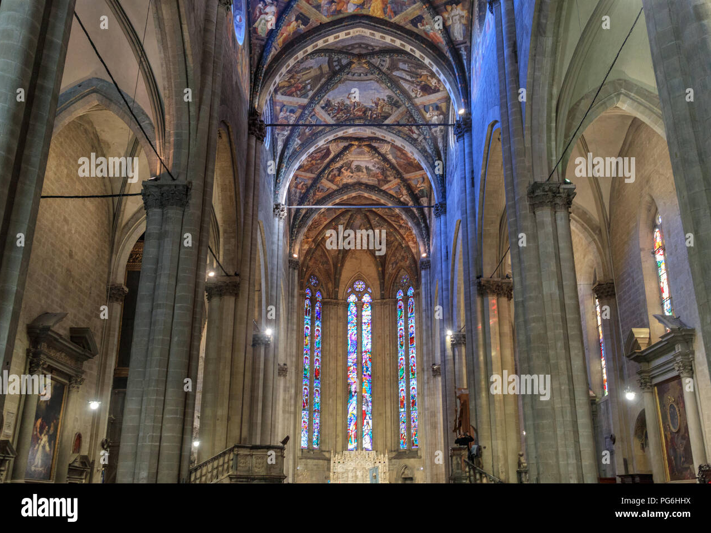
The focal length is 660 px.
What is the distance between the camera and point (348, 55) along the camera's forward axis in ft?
78.4

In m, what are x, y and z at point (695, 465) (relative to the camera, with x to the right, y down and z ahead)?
(7.34, 4.30, 14.24)

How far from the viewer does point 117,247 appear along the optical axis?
19456 millimetres

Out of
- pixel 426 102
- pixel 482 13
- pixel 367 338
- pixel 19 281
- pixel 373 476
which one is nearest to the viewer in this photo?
pixel 19 281

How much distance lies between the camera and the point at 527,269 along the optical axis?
11991mm

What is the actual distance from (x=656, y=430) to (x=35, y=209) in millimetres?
14918

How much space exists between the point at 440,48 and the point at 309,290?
18795 millimetres

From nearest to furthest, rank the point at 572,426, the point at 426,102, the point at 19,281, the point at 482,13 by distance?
the point at 19,281, the point at 572,426, the point at 482,13, the point at 426,102

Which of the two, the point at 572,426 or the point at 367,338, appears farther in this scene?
the point at 367,338

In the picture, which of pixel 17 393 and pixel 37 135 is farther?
pixel 17 393

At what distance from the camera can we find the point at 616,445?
18325 millimetres

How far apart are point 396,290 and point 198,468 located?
85.2 feet

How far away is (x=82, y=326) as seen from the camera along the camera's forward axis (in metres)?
17.7

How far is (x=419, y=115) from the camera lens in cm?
2547

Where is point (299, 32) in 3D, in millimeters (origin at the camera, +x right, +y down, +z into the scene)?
(-1806, -7593, 21345)

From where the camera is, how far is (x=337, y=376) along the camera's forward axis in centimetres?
3609

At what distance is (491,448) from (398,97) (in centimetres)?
1429

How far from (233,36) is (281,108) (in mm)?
7359

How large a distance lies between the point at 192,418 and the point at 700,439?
34.8 ft

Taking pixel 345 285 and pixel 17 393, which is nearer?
pixel 17 393

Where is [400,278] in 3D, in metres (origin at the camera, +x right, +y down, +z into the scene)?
(2.56, 0.69, 37.84)

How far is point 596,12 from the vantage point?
12561 millimetres

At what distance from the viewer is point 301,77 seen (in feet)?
79.4
